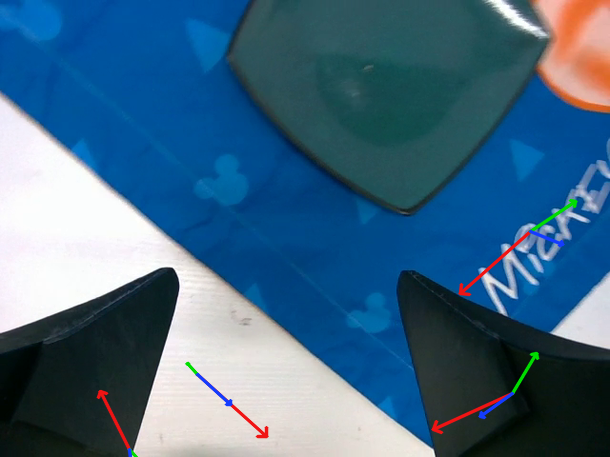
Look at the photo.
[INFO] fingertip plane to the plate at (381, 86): 16 cm
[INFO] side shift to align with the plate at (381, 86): right: 6 cm
